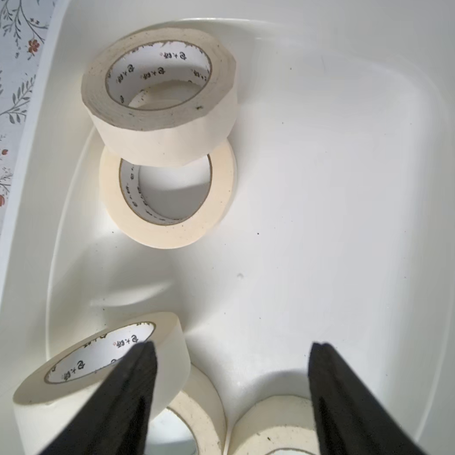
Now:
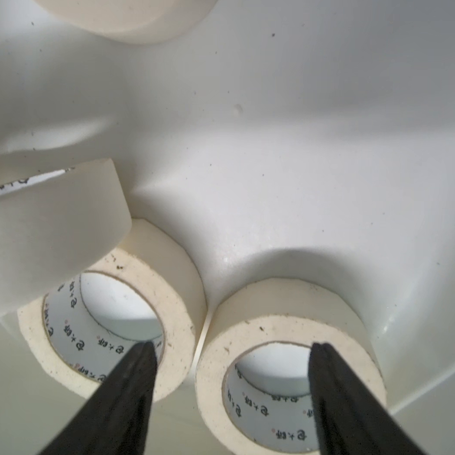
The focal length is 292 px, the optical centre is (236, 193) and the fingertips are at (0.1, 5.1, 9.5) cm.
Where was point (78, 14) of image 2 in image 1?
[151, 241]
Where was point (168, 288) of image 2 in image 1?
[201, 410]
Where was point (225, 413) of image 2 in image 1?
out of view
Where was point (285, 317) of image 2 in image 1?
[284, 427]
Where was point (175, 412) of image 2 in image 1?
out of view
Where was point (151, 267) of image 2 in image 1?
[189, 395]
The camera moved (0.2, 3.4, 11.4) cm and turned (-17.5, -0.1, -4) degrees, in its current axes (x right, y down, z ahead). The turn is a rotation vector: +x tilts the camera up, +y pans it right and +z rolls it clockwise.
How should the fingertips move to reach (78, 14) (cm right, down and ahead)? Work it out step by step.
In image 1: (151, 241)
Lens distortion: small, but non-square pixels can throw off triangulation
Depth ≈ 13.9 cm
Right of the camera ≈ -7.5 cm
Down from the camera ≈ -8.0 cm
Offset = (right, down, depth) − fingertips = (-7.5, -8.0, 13.9) − (0.1, 5.1, 9.5) = (-7.6, -13.1, 4.4) cm
Between the fingers? no
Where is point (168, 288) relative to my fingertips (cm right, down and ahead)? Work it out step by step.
In image 1: (201, 410)
Lens distortion: small
Without the rotation = (201, 410) rotated by (17.5, 0.1, 4) degrees = (197, 292)
Shift in x = 197 − 168 = 29 px
Pixels from centre = 197 − 236 = -39 px
Depth = (focal length × move right − pixels from centre × move ahead) ÷ shift = (292 × 0.2 − (-39) × 11.4) ÷ 29 = (58.4 − (-444.6)) ÷ 29 = 503 ÷ 29 = 17.3 cm
Right of the camera ≈ -4.0 cm
Down from the camera ≈ 5.2 cm
Offset = (right, down, depth) − fingertips = (-4.0, 5.2, 17.3) − (0.1, 5.1, 9.5) = (-4.1, 0.1, 7.8) cm
Between the fingers? no
